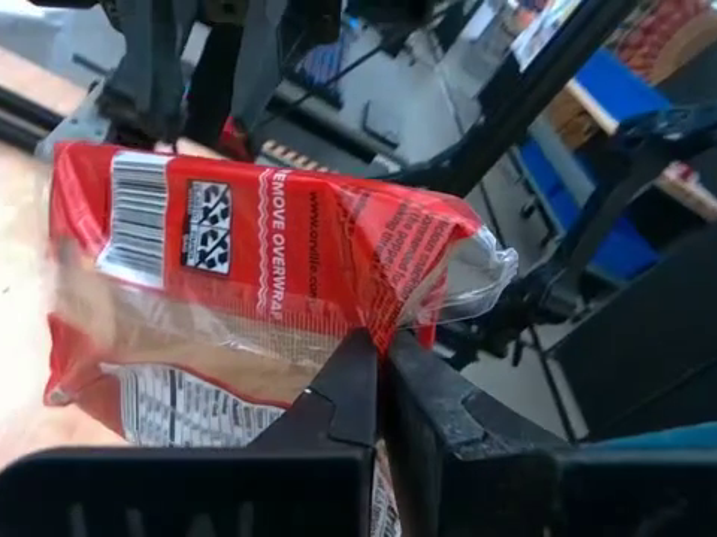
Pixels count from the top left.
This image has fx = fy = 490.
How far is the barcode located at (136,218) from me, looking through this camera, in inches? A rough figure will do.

Close to 5in.

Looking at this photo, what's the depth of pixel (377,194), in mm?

Roughly 108mm from the viewpoint.

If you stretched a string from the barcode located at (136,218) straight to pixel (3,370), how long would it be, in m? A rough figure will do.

roughly 0.36m

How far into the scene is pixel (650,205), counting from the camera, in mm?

About 2724mm from the camera.

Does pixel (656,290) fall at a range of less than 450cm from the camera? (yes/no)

yes

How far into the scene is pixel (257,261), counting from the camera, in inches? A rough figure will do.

I'd estimate 5in.

